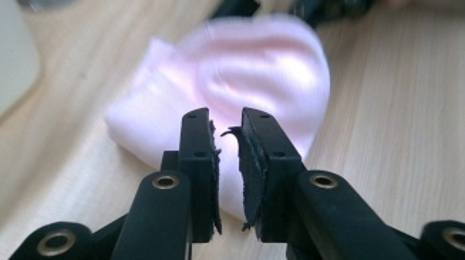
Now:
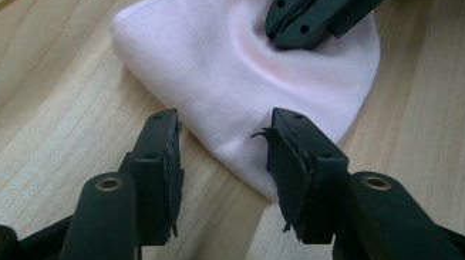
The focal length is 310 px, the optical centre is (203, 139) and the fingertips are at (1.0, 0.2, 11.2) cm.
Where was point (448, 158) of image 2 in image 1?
[389, 181]
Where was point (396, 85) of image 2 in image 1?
[340, 123]
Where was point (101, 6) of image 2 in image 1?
[91, 92]
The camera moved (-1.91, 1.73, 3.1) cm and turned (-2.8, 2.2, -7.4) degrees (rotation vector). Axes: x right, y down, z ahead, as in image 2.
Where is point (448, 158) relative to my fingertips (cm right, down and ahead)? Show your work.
In image 1: (389, 181)
Lens distortion: small
Corrected for the turn = (389, 181) rotated by (2.8, -2.2, 7.4) degrees = (366, 187)
Parallax in x = 366 - 448 = -82 px
Pixels from centre = 366 - 203 = 163 px
Depth = (focal length * move right - pixels from centre * move ahead) / parallax = (310 * (-1.91) - 163 * 3.1) / (-82) = (-592.1 - 505.3) / (-82) = -1097.4 / (-82) = 13.4 cm
Right of the camera = (x - centre x) * depth / focal length = (448 - 203) * 13.4 / 310 = 10.6 cm
Down from the camera = (y - centre y) * depth / focal length = (158 - 139) * 13.4 / 310 = 0.8 cm
From the fingertips = (right, down, depth) - fingertips = (10.6, 0.8, 13.4) - (1.0, 0.2, 11.2) = (9.6, 0.6, 2.2) cm
Would closing now pinch that exact spot? no
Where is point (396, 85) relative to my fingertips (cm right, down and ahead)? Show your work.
In image 1: (340, 123)
Lens distortion: small
Corrected for the turn = (340, 123) rotated by (2.8, -2.2, 7.4) degrees = (328, 125)
Parallax in x = 328 - 396 = -68 px
Pixels from centre = 328 - 203 = 125 px
Depth = (focal length * move right - pixels from centre * move ahead) / parallax = (310 * (-1.91) - 125 * 3.1) / (-68) = (-592.1 - 387.5) / (-68) = -979.6 / (-68) = 14.4 cm
Right of the camera = (x - centre x) * depth / focal length = (396 - 203) * 14.4 / 310 = 9.0 cm
Down from the camera = (y - centre y) * depth / focal length = (85 - 139) * 14.4 / 310 = -2.5 cm
From the fingertips = (right, down, depth) - fingertips = (9.0, -2.5, 14.4) - (1.0, 0.2, 11.2) = (8.0, -2.7, 3.2) cm
Would closing now pinch that exact spot? no
